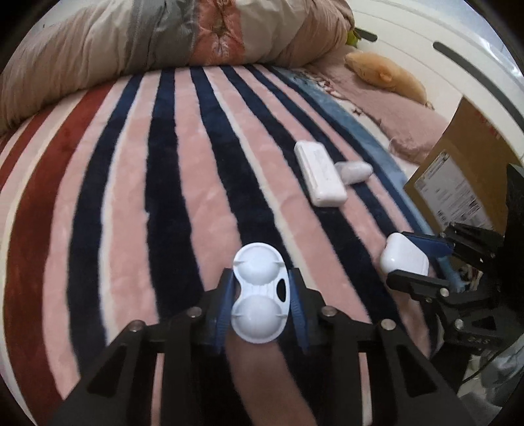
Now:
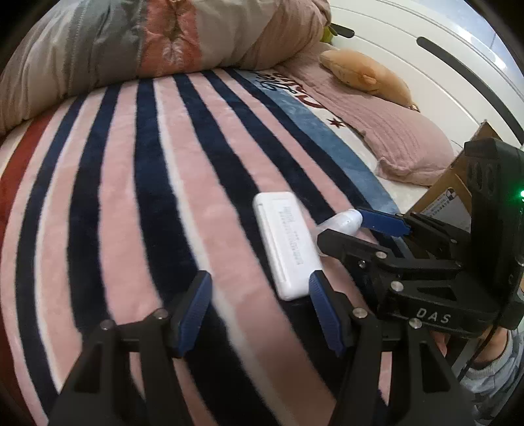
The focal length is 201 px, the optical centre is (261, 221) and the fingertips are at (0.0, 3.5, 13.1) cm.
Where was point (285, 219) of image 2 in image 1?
[318, 157]
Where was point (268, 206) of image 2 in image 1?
[305, 148]
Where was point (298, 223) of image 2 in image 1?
[326, 160]
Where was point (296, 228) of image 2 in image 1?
[326, 163]
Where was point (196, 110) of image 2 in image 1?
[244, 91]
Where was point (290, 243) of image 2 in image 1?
[321, 168]
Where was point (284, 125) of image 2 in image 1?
[315, 108]
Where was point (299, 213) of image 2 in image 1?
[327, 154]
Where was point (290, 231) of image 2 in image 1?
[321, 163]
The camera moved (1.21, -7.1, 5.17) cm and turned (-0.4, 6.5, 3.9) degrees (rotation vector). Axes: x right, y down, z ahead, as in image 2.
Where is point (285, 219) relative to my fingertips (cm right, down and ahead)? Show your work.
Match in image 1: (318, 157)
Lens distortion: too large to triangulate
Estimated depth ≈ 14.7 cm
Right of the camera = (x − centre x) × depth ÷ focal length = (285 − 261) × 14.7 ÷ 201 = 1.8 cm
Down from the camera = (y − centre y) × depth ÷ focal length = (219 − 221) × 14.7 ÷ 201 = -0.1 cm
From the fingertips = (right, down, depth) − fingertips = (1.8, -0.1, 14.7) − (0.0, 3.5, 13.1) = (1.8, -3.6, 1.6) cm
If I closed now, would that point be between the fingertips? no
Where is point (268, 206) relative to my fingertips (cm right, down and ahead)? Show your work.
Match in image 1: (305, 148)
Lens distortion: too large to triangulate
Estimated depth ≈ 14.9 cm
Right of the camera = (x − centre x) × depth ÷ focal length = (268 − 261) × 14.9 ÷ 201 = 0.5 cm
Down from the camera = (y − centre y) × depth ÷ focal length = (206 − 221) × 14.9 ÷ 201 = -1.1 cm
From the fingertips = (right, down, depth) − fingertips = (0.5, -1.1, 14.9) − (0.0, 3.5, 13.1) = (0.5, -4.6, 1.8) cm
If I closed now, would that point be between the fingertips? no
